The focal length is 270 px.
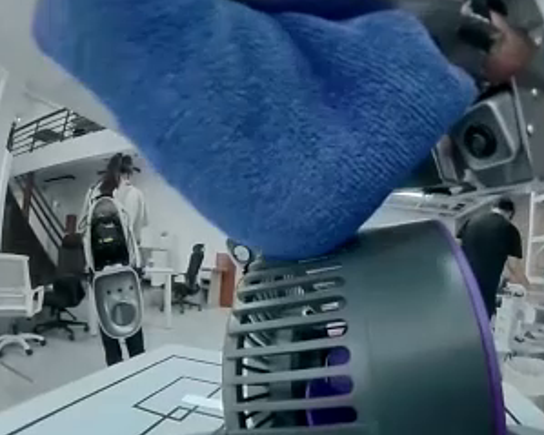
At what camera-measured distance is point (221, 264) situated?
5375 millimetres

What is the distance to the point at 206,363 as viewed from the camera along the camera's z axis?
411 mm

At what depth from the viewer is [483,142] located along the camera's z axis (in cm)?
10.7

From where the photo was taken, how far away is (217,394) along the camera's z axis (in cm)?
31.9

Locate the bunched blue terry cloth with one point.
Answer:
[246,95]

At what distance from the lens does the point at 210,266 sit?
537.7 centimetres
